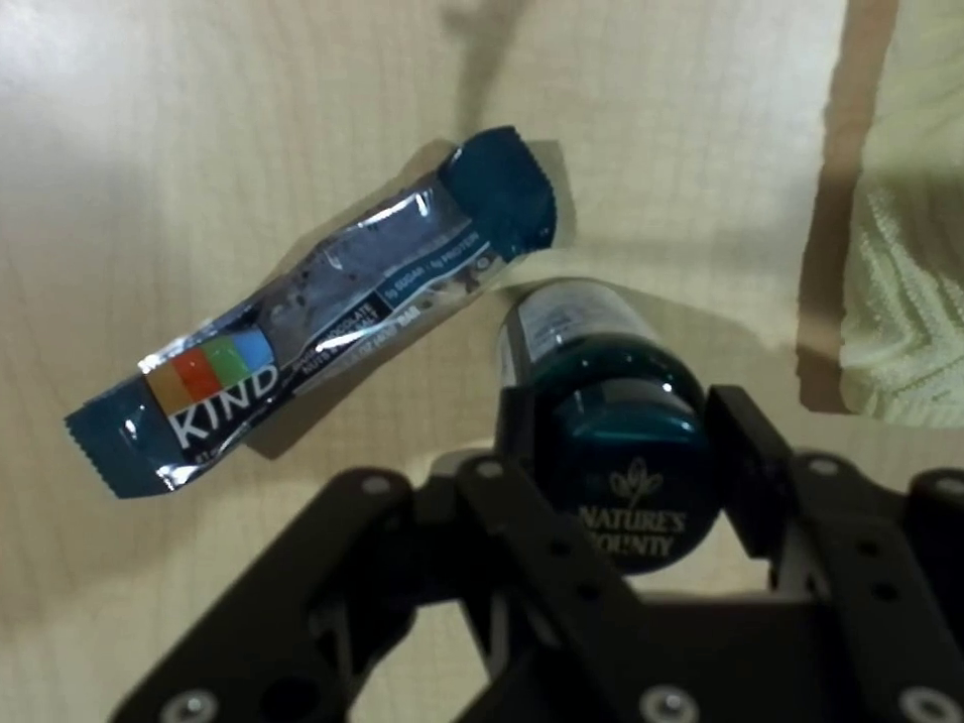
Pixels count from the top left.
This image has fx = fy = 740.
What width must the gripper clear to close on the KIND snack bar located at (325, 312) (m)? 0.04 metres
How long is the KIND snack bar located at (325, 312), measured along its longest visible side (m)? 0.15 metres
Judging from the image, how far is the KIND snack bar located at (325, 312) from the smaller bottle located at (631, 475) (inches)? 5 inches
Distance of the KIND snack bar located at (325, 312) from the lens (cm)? 22 centimetres
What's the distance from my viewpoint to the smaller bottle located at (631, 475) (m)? 0.15 metres
